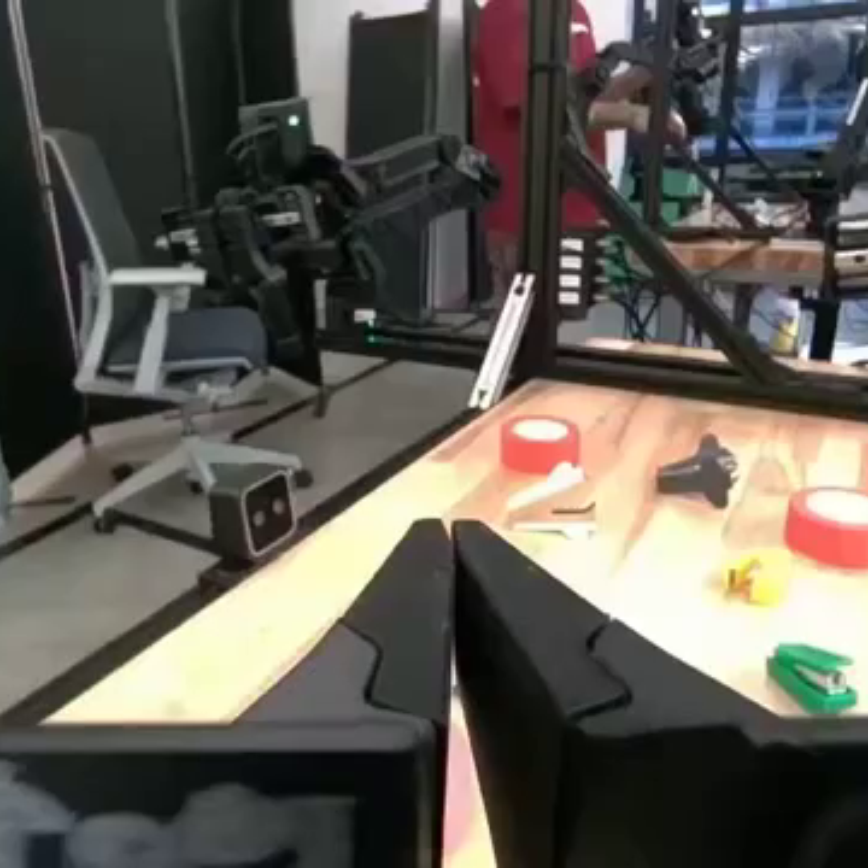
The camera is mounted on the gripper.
**Question:** Give me the depth of the red tape roll located at <845, 526>.
**Answer:** 0.45 m

**Question:** How far to the left or right of where the gripper is pointing is the red tape roll located at <845, 526>?
**Answer:** 0.25 m to the right

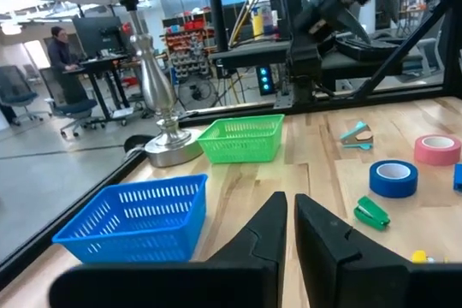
**Question:** Give me the depth of the red tape roll.
**Answer:** 0.42 m

**Question:** How far to the left or right of where the gripper is pointing is the red tape roll?
**Answer:** 0.25 m to the right

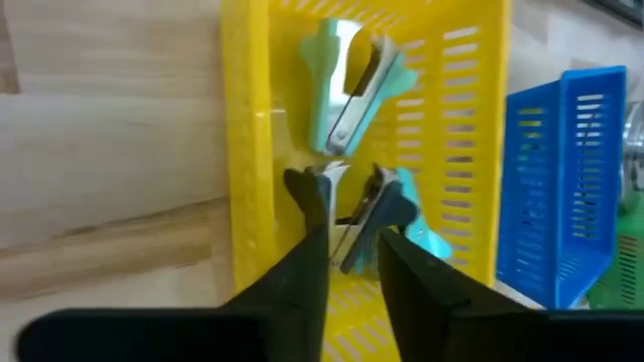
**Question:** Give me the depth of the teal stapler remover located at <343, 112>.
**Answer:** 0.15 m

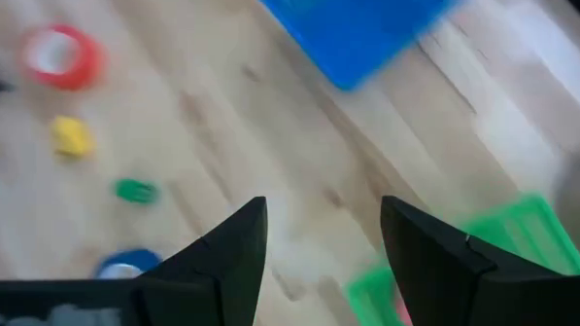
**Question:** Give me the depth of the red tape roll.
**Answer:** 0.33 m

